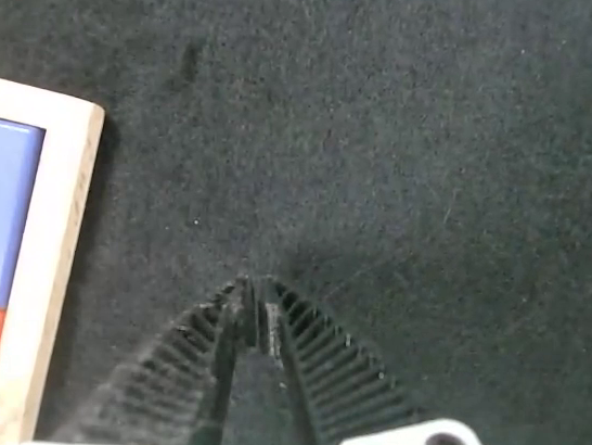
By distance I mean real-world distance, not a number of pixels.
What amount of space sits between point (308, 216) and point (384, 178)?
2.4cm

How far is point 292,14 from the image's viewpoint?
135 mm

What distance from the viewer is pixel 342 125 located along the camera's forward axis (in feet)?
0.45

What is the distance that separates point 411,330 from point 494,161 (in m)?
0.05

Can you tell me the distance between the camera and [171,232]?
0.14 metres

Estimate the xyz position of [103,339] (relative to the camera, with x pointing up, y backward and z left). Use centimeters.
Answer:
(-3.2, -13.6, 5.3)

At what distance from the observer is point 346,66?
136 millimetres

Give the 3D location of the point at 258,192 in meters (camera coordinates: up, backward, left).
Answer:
(0.008, -0.136, 0.010)

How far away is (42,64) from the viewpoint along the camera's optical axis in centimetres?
13.4

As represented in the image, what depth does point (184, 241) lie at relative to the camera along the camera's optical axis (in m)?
0.14

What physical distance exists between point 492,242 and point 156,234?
93 mm

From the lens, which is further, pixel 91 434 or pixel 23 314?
pixel 23 314

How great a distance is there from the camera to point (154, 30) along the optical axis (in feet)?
0.44

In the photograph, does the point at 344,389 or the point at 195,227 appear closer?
the point at 344,389

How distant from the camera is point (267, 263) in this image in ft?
0.45

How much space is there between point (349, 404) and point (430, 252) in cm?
6.1
